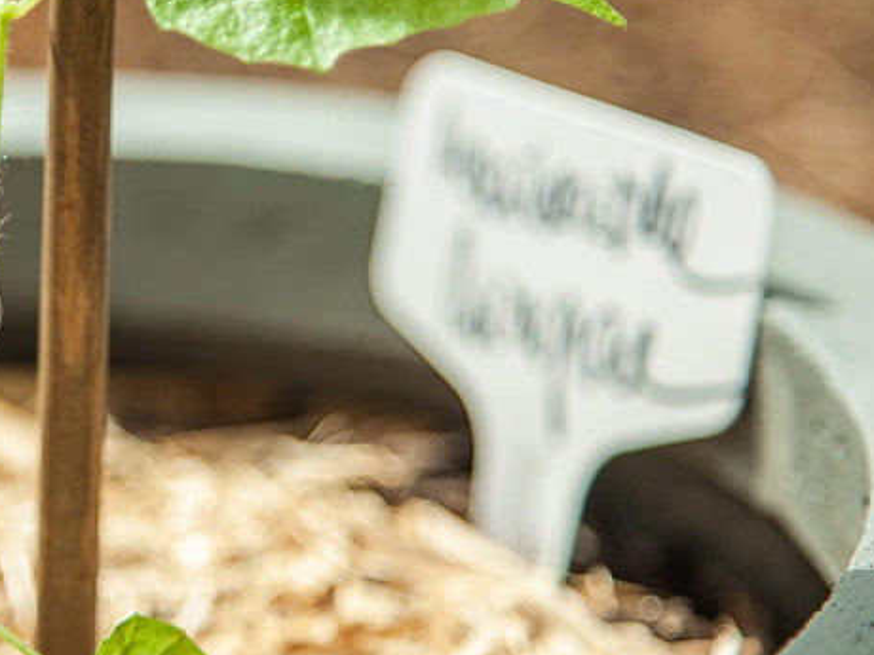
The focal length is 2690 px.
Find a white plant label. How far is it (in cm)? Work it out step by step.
Location: (569, 281)
Edge pixels: (500, 69), (565, 566)
Size in the image = √((565 - 500)² + (566 - 69)²) = 501 px
Actual size ≈ 8.7 cm
Distance from the camera = focal length · actual size / size in the image = 2690 · 8.7 / 501 = 46.7 cm
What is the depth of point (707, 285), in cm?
44.3
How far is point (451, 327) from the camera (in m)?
0.49
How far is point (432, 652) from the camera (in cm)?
46.6
